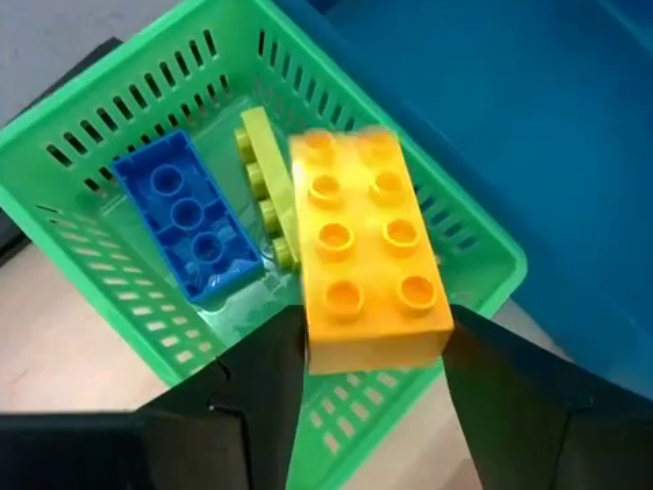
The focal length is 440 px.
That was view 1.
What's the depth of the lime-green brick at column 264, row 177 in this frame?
approximately 16.9 cm
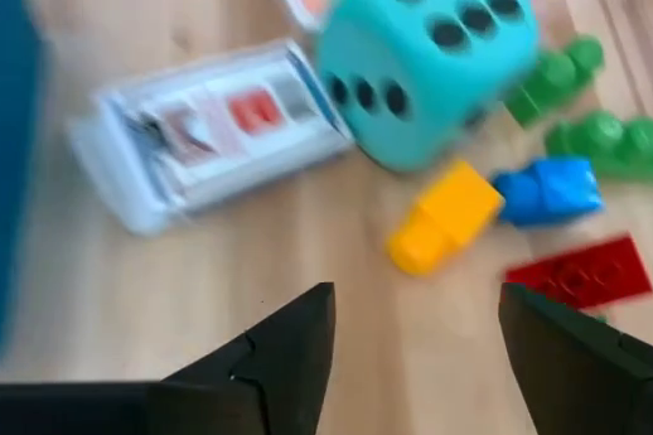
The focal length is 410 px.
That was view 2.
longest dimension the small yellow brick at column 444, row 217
approximately 6.1 cm
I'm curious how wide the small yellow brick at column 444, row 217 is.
approximately 3.3 cm
